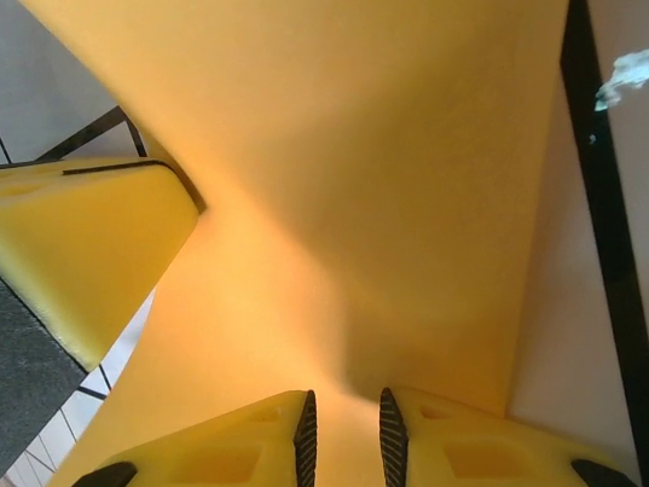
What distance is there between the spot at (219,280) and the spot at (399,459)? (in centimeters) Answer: Roughly 5.8 centimeters.
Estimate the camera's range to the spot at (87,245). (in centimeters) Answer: Estimated at 8.9 centimeters.
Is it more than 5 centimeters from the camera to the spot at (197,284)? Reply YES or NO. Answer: YES.
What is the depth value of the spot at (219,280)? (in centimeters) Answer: 11.5 centimeters, roughly.
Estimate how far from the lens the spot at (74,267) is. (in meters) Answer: That's 0.087 meters.
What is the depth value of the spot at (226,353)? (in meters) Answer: 0.127 meters.
